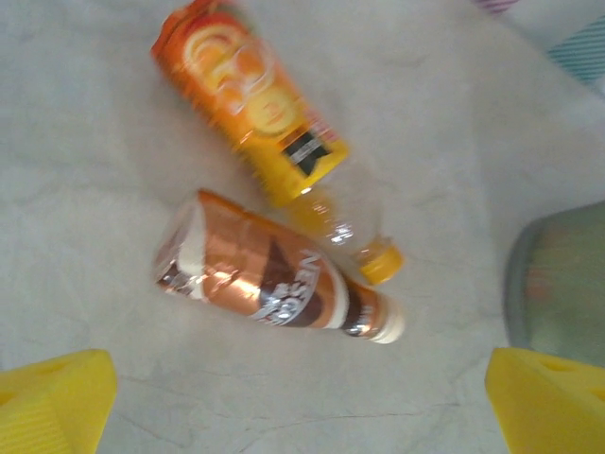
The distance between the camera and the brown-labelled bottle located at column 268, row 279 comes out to 19 centimetres.
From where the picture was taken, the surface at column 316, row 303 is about 21 centimetres away.
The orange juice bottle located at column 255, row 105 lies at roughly 21 centimetres from the camera.
